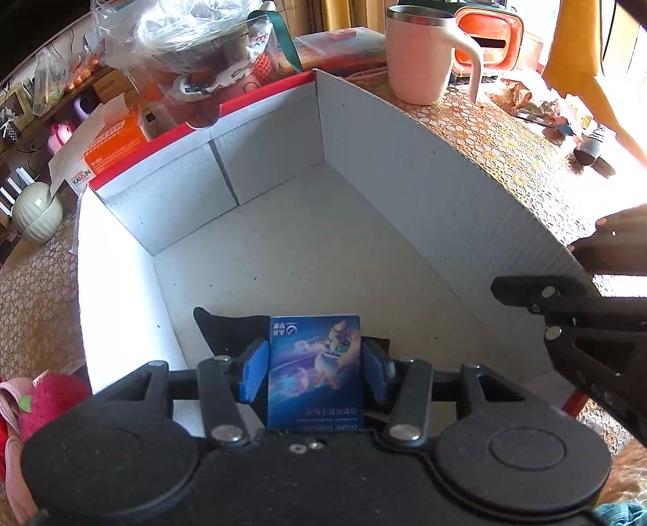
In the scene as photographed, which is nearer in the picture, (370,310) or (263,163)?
(370,310)

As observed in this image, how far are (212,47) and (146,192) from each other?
0.634 ft

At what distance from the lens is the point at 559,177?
260mm

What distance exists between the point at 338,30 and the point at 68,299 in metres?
0.571

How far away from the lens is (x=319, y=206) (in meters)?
0.260

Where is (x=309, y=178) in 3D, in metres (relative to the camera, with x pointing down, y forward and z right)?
(-0.092, 0.277, -0.008)

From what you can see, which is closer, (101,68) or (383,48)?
(383,48)

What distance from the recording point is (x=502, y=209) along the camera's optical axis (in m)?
0.128

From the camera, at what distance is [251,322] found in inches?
8.02

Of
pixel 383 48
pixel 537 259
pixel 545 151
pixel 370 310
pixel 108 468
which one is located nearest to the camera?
pixel 108 468

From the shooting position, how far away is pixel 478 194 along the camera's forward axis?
14.0cm

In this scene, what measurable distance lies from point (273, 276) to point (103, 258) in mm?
127

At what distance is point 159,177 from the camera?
197 mm

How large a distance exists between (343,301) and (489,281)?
0.336ft

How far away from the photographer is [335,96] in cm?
20.4

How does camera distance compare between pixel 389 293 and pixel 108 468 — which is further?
pixel 389 293

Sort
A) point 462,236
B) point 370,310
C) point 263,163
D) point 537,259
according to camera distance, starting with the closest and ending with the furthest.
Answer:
point 537,259 → point 462,236 → point 370,310 → point 263,163

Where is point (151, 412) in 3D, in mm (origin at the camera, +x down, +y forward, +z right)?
(34, 61, -41)

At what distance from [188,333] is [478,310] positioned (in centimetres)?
21.5

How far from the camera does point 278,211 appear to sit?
26.2cm

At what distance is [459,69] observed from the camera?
34.6cm

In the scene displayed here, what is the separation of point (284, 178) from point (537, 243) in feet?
0.727

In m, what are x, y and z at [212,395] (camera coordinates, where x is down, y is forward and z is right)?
(0.033, 0.074, -0.029)
